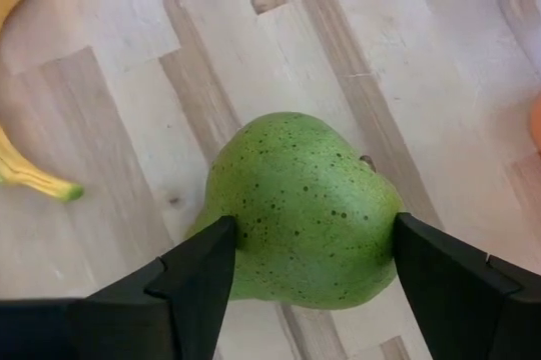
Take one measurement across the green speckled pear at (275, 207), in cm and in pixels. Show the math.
Real size: about 6.7 cm
Edge pixels: (204, 200), (393, 220)
Size in pixels = sqrt((393 - 204)^2 + (220 - 200)^2) = 190 px
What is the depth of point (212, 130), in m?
0.170
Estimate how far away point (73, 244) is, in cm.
16.7
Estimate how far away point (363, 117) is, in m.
0.172
